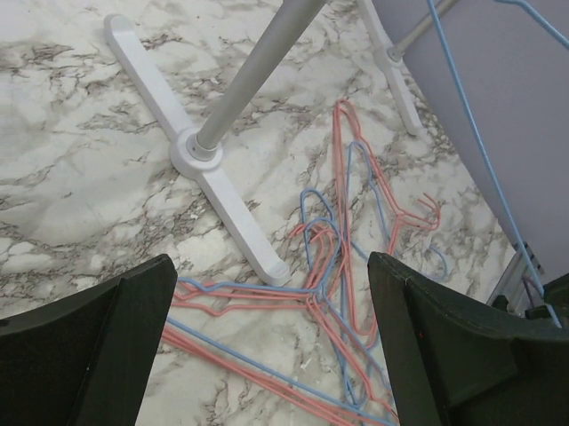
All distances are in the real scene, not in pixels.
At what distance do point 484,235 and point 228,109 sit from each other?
0.654 m

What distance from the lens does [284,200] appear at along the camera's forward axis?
1.589 ft

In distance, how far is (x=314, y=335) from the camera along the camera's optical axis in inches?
17.37

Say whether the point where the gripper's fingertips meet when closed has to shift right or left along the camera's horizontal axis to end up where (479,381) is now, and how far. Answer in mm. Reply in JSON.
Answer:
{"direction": "right", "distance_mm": 44}

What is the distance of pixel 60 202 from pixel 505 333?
1.240 ft

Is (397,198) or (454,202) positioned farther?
(454,202)

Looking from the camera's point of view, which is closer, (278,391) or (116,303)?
(116,303)

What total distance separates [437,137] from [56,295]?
75.6 cm

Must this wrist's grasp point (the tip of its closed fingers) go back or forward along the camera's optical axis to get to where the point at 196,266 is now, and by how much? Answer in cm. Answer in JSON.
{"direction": "forward", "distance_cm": 23.9}

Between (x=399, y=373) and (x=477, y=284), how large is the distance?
662 millimetres

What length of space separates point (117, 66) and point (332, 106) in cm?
34.2

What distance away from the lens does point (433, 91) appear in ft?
2.657

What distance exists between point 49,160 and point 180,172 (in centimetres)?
12.9

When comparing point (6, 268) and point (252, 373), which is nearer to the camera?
point (6, 268)

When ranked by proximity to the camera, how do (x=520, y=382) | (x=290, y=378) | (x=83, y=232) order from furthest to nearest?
(x=290, y=378)
(x=83, y=232)
(x=520, y=382)

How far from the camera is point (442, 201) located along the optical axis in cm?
70.0

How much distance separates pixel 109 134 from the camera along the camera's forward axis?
0.382m

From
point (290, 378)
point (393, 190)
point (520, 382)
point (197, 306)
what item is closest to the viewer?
point (520, 382)

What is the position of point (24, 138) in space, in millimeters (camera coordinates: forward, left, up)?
(336, 256, 78)

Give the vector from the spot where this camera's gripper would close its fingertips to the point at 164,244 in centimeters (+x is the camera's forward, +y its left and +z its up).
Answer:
(22.7, 12.7, -1.1)

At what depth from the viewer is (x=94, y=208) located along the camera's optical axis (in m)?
0.350

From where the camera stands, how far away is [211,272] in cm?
39.5

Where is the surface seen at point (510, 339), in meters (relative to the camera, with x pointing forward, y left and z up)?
(0.057, -0.037, -0.020)

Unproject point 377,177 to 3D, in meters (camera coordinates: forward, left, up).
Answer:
(0.603, -0.155, 0.069)

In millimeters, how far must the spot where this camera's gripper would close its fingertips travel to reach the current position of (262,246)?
270

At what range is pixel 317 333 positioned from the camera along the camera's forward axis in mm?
445

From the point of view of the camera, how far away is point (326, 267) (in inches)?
18.55
